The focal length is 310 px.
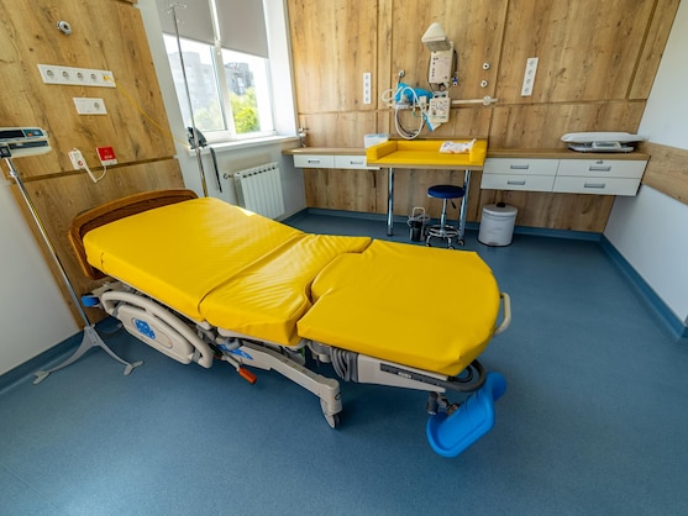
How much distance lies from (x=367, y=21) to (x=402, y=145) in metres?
1.26

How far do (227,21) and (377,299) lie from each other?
3277 millimetres

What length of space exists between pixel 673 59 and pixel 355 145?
9.00ft

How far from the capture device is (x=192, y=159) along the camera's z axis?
255 centimetres

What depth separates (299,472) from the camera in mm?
1235

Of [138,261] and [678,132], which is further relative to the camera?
[678,132]

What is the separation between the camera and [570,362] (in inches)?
67.2

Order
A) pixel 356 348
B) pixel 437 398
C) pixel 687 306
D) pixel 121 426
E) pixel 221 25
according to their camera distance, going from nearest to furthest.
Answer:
pixel 356 348 → pixel 437 398 → pixel 121 426 → pixel 687 306 → pixel 221 25

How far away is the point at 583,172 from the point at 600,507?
8.18 ft

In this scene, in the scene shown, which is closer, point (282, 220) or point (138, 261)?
point (138, 261)

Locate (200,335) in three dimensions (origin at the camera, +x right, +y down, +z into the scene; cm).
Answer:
(-69, 37, 153)

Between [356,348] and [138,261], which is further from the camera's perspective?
[138,261]

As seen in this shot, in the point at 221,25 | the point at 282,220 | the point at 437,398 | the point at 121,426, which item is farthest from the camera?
the point at 282,220

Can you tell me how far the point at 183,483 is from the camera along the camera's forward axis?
3.98ft

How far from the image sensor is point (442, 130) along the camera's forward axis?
3333mm

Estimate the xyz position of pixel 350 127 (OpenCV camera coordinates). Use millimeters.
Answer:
(78, -1551, 3734)

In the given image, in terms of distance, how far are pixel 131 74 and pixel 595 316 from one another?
3427 mm

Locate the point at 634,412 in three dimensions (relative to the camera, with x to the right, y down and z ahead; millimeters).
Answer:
(1320, 704, 1410)

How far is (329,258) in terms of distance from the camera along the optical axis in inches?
60.3

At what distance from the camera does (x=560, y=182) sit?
2.73 metres

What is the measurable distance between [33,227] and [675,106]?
163 inches

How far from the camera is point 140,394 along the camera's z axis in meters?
1.62

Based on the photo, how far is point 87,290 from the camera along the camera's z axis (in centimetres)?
200
